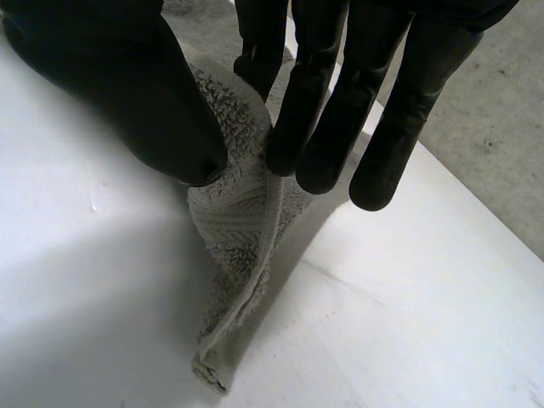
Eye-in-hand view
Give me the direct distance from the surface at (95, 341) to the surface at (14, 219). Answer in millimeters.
65 mm
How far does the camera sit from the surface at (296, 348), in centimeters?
17.4 cm
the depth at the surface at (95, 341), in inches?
5.1 in
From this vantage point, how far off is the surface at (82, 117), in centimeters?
20.2 cm
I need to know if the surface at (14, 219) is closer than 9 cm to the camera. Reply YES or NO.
NO
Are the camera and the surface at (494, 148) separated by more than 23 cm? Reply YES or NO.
YES
